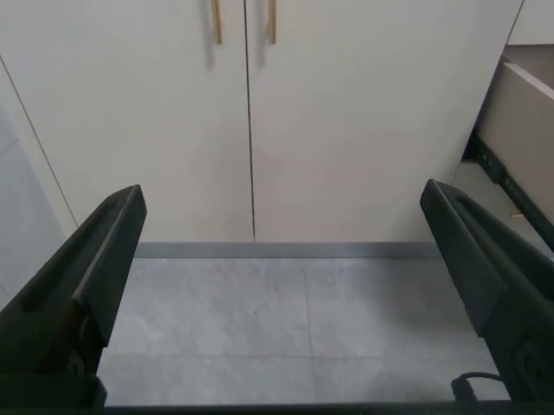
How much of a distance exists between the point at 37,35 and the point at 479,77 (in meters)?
0.718

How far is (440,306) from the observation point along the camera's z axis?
91.2 centimetres

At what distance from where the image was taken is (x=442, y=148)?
2.422 ft

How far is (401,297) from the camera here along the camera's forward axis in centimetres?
92.5

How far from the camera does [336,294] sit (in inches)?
36.48

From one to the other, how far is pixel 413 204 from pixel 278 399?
1.624 ft

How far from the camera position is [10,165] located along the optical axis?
65.0 centimetres

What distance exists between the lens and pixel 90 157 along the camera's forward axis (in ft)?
2.331

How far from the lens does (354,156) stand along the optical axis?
741mm

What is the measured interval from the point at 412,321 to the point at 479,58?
1.869 feet

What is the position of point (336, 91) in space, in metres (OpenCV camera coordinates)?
(0.100, -0.199, 0.648)

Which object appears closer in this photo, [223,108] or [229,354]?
[223,108]

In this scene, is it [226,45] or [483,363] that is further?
[483,363]

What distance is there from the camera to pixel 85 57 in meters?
0.586

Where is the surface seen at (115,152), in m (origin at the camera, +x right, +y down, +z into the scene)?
(-0.311, -0.106, 0.706)

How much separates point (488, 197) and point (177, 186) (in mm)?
664

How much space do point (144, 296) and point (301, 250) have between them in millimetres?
414

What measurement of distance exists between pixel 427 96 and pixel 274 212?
14.93 inches

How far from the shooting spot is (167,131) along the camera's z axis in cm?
68.5

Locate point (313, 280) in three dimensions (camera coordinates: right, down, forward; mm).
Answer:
(90, 184, 955)
